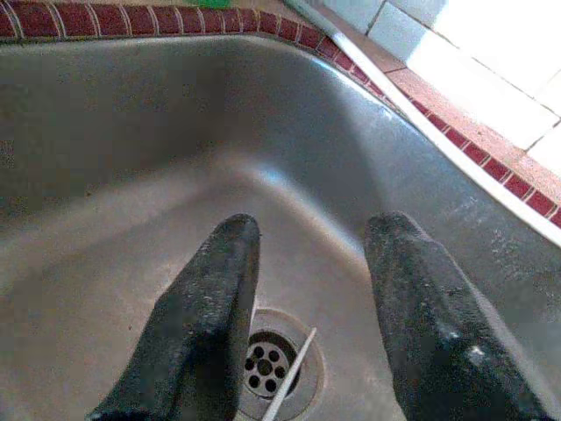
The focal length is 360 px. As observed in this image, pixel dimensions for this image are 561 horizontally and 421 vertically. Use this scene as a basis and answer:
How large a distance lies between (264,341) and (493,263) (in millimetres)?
192

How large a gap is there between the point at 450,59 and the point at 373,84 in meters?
0.091

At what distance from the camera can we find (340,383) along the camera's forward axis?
0.276 meters

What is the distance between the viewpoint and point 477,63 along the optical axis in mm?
313

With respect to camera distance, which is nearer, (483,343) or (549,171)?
(483,343)

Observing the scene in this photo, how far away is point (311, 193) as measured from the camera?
35.9cm

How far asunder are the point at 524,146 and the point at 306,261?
223 millimetres

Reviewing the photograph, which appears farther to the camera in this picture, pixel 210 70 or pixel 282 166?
pixel 282 166

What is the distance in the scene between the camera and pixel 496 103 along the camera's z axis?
0.315 meters

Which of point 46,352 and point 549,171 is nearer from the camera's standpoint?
point 46,352

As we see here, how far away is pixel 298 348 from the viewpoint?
0.283m

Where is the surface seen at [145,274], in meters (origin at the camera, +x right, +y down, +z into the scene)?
(-0.105, 0.054, 0.274)

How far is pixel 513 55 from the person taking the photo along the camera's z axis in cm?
29.5

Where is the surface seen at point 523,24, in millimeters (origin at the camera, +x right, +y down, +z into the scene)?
(197, -147, 284)

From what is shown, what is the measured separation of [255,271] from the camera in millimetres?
86

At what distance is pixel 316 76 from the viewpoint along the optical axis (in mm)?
306

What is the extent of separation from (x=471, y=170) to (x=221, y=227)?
23.9 cm
